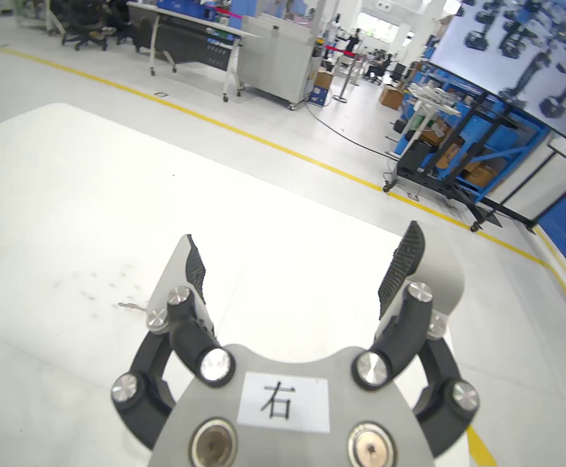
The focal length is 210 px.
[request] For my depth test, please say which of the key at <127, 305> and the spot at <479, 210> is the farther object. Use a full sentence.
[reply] Given the key at <127, 305> and the spot at <479, 210>, the farther one from the lens is the spot at <479, 210>.
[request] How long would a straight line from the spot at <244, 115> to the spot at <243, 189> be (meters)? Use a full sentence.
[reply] The spot at <244, 115> and the spot at <243, 189> sit about 2.27 metres from each other.
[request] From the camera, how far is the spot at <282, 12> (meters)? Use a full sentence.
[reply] The distance between the camera and the spot at <282, 12> comes out to 2.31 metres.
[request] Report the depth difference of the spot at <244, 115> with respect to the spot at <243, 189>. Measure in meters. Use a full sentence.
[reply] Seen from the camera, the spot at <244, 115> lies further off than the spot at <243, 189> by about 1.93 metres.
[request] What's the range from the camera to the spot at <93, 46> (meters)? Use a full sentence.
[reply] Looking through the camera, the spot at <93, 46> is about 2.77 metres away.
